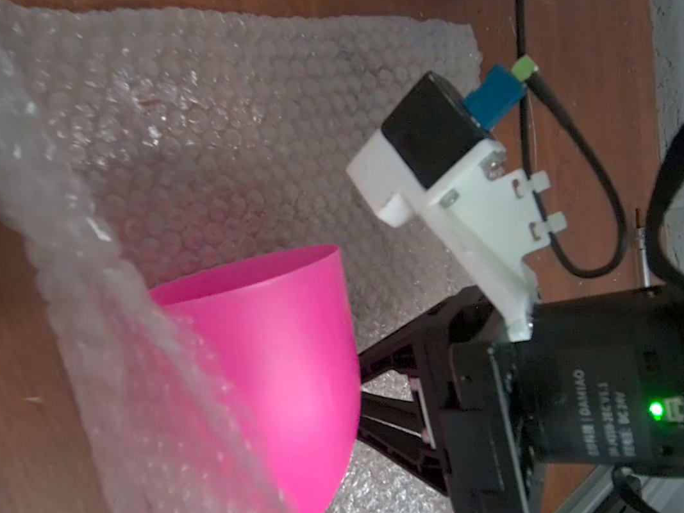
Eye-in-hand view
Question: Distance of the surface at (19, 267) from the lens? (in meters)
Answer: 0.155 m.

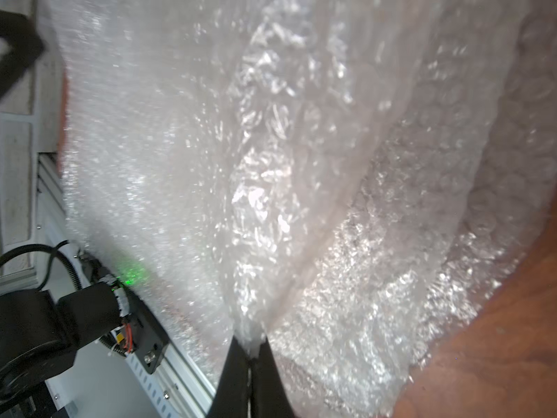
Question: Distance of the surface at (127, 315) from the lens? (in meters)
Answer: 0.283 m.

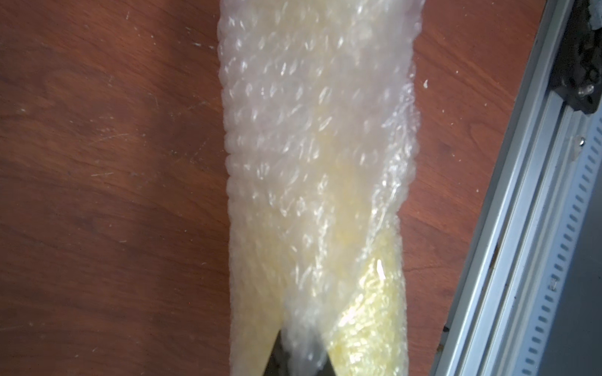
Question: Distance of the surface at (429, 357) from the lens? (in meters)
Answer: 0.222 m.

